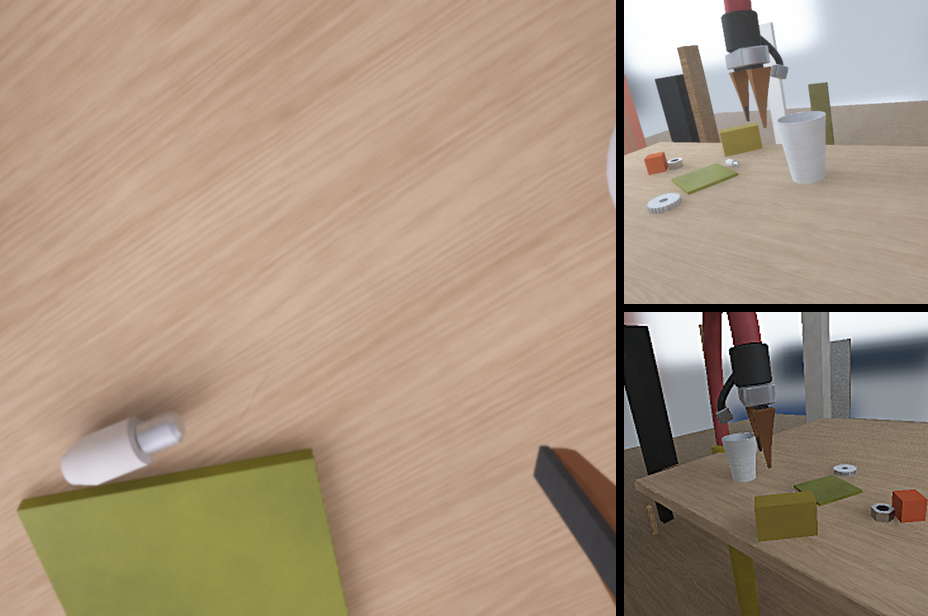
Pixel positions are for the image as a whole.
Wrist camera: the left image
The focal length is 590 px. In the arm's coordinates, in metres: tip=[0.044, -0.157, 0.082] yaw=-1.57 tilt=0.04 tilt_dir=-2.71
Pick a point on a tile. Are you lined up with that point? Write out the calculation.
Tile: at (192, 543)
Spot straight below the gripper: (233, 273)
Offset right in the image ≈ -0.014 m
Offset up in the image ≈ -0.098 m
Image right, in the arm's axes = (cos(yaw), sin(yaw)) = (cos(-1.57), sin(-1.57)) = (0.001, -1.000)
Image up, in the arm's axes = (-sin(yaw), cos(yaw)) = (1.000, 0.001)
Move = offset right · image right + offset up · image up = -0.014 · (0.001, -1.000) + (-0.098) · (1.000, 0.001) = (-0.098, 0.014) m
Target = tip + move = (0.044, -0.157) + (-0.098, 0.014) = (-0.054, -0.143) m
Length of the move = √((-0.098)² + 0.014²) = 0.099 m
Lined up (within 0.02 m)? 0.099 ≥ 0.02, so no
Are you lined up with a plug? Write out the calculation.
Plug: at (119, 448)
Spot straight below the gripper: (233, 273)
Offset right in the image ≈ -0.033 m
Offset up in the image ≈ -0.052 m
Image right, in the arm's axes = (cos(yaw), sin(yaw)) = (cos(-1.57), sin(-1.57)) = (0.001, -1.000)
Image up, in the arm's axes = (-sin(yaw), cos(yaw)) = (1.000, 0.001)
Move = offset right · image right + offset up · image up = -0.033 · (0.001, -1.000) + (-0.052) · (1.000, 0.001) = (-0.052, 0.033) m
Target = tip + move = (0.044, -0.157) + (-0.052, 0.033) = (-0.008, -0.124) m
Length of the move = √((-0.052)² + 0.033²) = 0.062 m
Lined up (within 0.02 m)? 0.062 ≥ 0.02, so no
